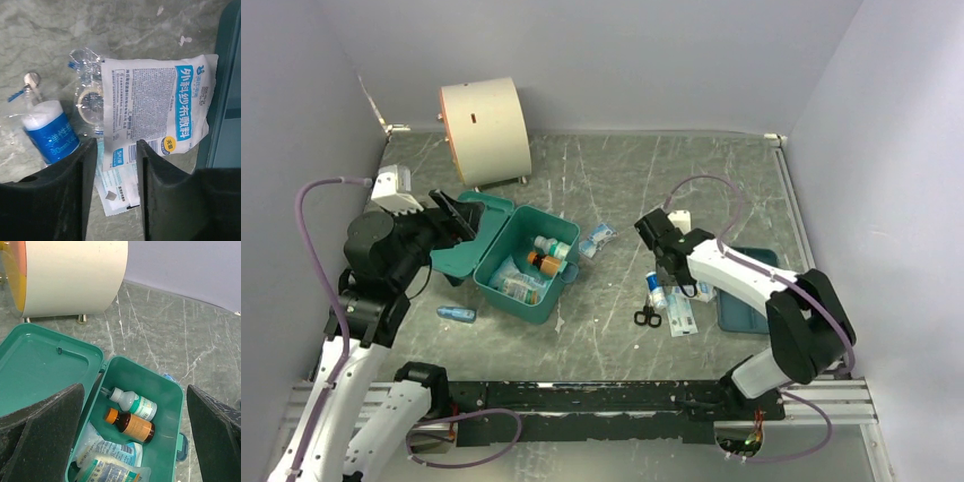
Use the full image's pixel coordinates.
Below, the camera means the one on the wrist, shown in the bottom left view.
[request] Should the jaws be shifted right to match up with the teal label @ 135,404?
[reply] no
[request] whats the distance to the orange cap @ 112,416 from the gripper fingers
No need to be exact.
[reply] About 11 inches straight-line.
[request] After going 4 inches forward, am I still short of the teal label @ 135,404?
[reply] yes
